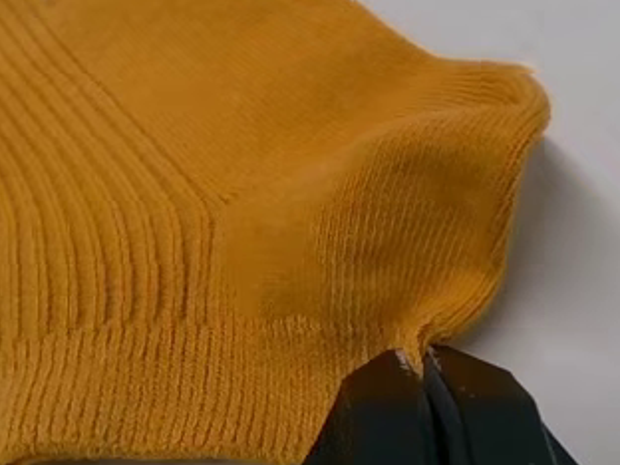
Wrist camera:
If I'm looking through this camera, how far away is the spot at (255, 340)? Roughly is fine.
about 104 millimetres
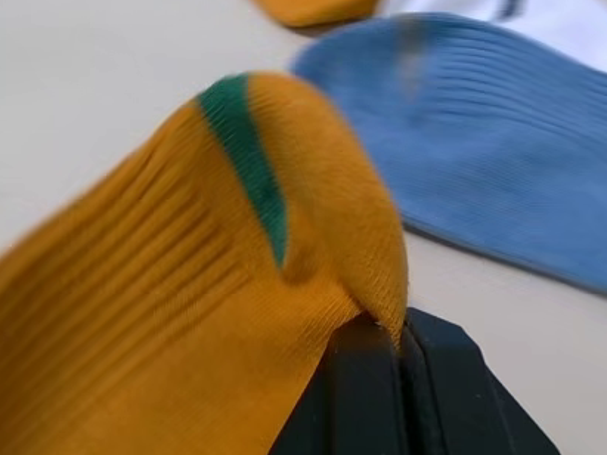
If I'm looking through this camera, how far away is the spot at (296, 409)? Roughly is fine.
about 70 millimetres
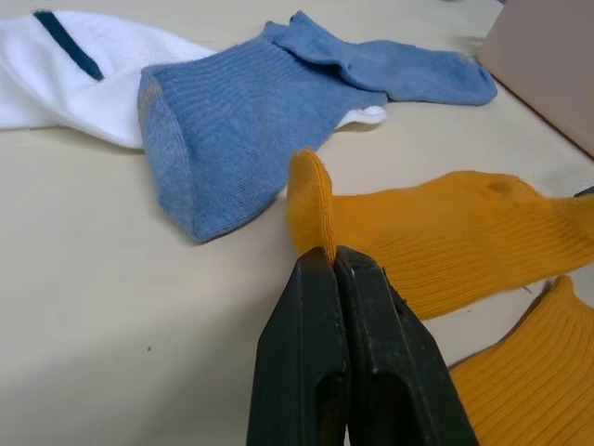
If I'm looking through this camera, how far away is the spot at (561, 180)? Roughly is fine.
about 279 millimetres
